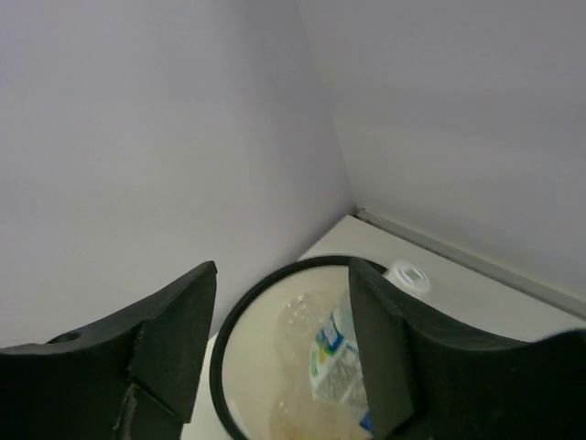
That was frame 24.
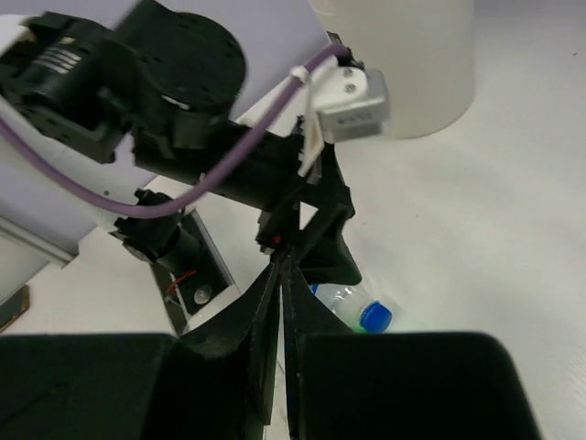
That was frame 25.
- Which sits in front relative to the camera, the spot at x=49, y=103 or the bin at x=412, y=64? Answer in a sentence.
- Of the spot at x=49, y=103 and the bin at x=412, y=64, the camera is closer to the spot at x=49, y=103.
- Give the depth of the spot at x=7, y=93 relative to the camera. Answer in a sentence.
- The distance from the camera to the spot at x=7, y=93 is 220 mm.
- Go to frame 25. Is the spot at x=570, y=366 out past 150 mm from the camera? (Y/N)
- Y
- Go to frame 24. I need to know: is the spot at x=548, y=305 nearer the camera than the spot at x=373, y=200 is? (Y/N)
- Y
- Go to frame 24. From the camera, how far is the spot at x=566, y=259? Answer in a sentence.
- Measured from the camera, the spot at x=566, y=259 is 498 mm away.
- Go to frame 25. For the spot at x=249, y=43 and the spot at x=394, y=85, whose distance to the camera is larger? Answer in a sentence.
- Of the pair the spot at x=249, y=43 and the spot at x=394, y=85, the one farther out is the spot at x=249, y=43.
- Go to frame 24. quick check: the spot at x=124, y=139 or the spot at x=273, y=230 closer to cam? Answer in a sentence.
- For the spot at x=124, y=139 versus the spot at x=273, y=230, closer to the camera is the spot at x=124, y=139.
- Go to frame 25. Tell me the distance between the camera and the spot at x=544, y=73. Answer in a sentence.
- Along the camera's viewing axis, the spot at x=544, y=73 is 469 mm out.
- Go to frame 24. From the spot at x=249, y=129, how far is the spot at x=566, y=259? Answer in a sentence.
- Going straight from the spot at x=249, y=129 to the spot at x=566, y=259 covers 504 mm.
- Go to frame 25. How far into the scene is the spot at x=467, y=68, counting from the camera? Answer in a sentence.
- The image puts the spot at x=467, y=68 at a depth of 433 mm.
